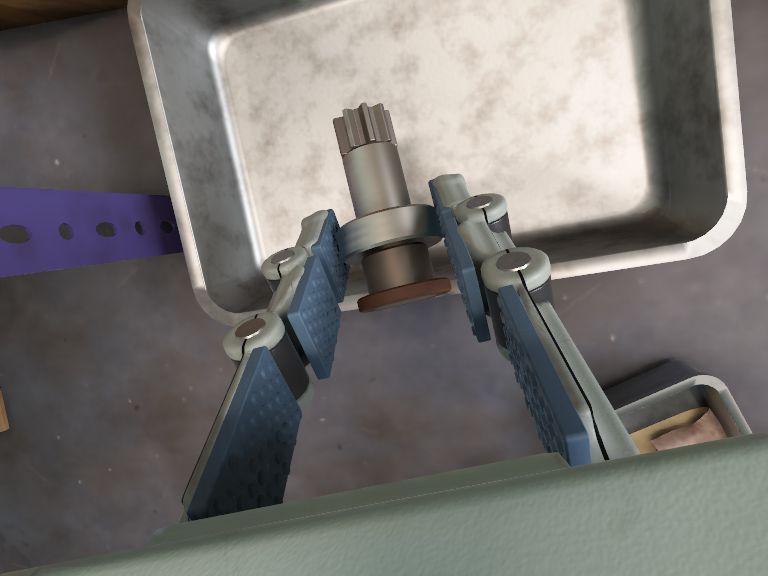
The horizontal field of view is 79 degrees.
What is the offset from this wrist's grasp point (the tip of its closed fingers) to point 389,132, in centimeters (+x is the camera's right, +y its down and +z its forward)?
(0.0, -4.3, 0.6)

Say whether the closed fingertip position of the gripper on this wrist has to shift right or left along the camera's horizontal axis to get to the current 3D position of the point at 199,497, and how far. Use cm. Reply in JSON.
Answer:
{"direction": "left", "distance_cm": 3.3}

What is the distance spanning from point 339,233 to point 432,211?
3.5 centimetres

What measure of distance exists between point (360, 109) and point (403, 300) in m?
0.073

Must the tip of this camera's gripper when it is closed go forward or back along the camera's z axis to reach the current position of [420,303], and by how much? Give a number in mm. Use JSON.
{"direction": "forward", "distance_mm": 120}

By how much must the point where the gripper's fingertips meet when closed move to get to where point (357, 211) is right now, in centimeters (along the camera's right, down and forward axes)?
(-1.2, -1.3, 0.5)

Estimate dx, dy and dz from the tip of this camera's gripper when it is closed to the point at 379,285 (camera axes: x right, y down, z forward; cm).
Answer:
(-0.3, 1.5, -0.2)

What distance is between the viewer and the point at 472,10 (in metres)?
0.255

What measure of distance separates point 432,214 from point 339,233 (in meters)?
0.035

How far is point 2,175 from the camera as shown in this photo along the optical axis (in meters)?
0.332

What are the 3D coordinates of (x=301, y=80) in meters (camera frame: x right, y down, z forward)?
(-0.049, -0.124, 0.279)

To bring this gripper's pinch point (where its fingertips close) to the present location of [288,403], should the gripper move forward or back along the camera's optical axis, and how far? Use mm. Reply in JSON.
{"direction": "back", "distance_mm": 52}

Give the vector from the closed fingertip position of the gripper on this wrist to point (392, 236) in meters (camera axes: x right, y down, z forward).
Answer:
(0.001, -0.002, -0.011)

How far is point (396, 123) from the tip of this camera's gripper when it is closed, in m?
0.131

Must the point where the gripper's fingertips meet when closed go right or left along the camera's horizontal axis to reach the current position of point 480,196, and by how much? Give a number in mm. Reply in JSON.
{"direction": "right", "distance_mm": 29}

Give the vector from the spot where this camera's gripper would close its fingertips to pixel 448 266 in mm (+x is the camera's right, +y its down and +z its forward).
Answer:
(33, 4, 83)

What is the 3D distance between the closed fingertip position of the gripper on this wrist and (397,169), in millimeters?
29

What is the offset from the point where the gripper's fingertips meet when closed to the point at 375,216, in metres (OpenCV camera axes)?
(-0.005, -0.009, -0.010)

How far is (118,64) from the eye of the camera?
11.90 inches

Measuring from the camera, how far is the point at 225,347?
0.384ft
